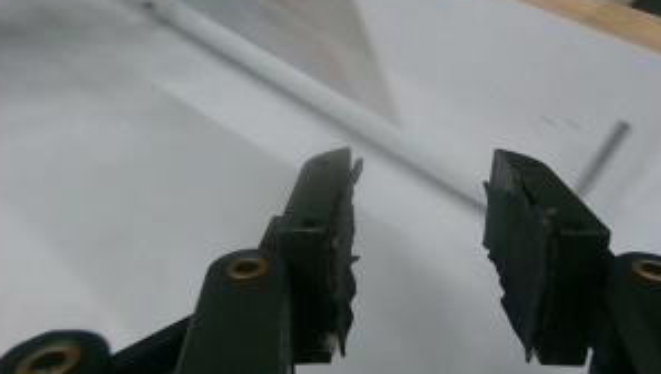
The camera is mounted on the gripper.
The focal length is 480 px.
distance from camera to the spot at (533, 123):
10.7 inches
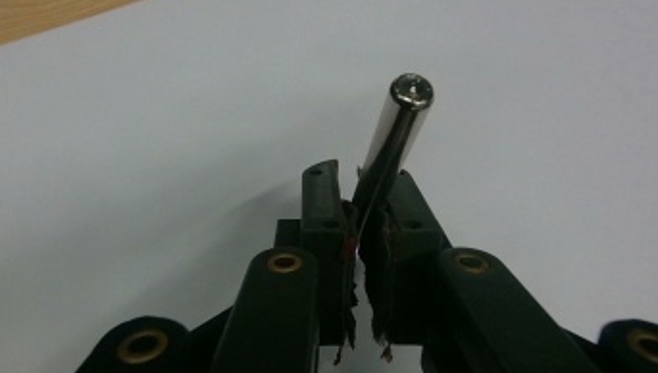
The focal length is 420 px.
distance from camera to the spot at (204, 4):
6.3 inches
